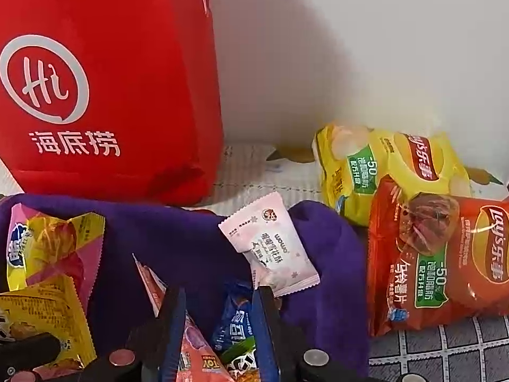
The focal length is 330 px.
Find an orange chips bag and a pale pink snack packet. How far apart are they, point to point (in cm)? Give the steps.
Orange chips bag: pixel (446, 259), depth ~ 20.3 cm
Pale pink snack packet: pixel (260, 230), depth ~ 24.2 cm
Difference in the image plane ~ 14.5 cm
Depth difference = 24.2 - 20.3 = 3.9 cm
Distance = sqrt(difference in the image plane**2 + depth difference**2) = sqrt(14.5**2 + 3.9**2) = 15.0 cm
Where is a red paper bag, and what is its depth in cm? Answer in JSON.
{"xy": [72, 36], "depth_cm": 17.2}
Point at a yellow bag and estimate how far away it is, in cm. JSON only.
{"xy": [355, 159], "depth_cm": 27.0}
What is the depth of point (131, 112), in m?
0.223
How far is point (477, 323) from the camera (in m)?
0.211
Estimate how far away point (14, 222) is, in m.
0.257
